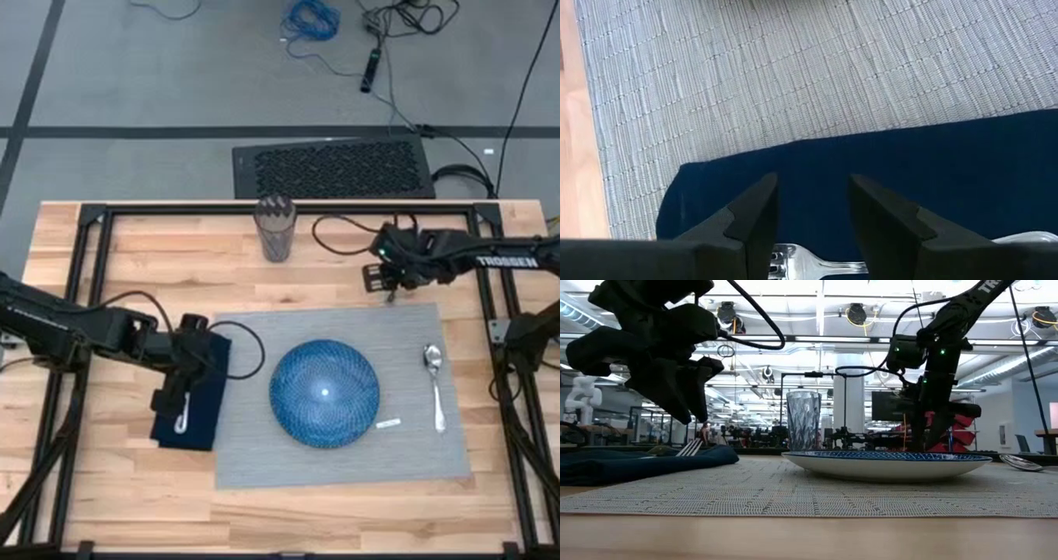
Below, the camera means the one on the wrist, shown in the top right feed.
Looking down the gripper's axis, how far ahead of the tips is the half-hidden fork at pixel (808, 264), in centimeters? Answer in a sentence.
The half-hidden fork at pixel (808, 264) lies ahead of the gripper tips, along the gripper axis, by 2.5 centimeters.
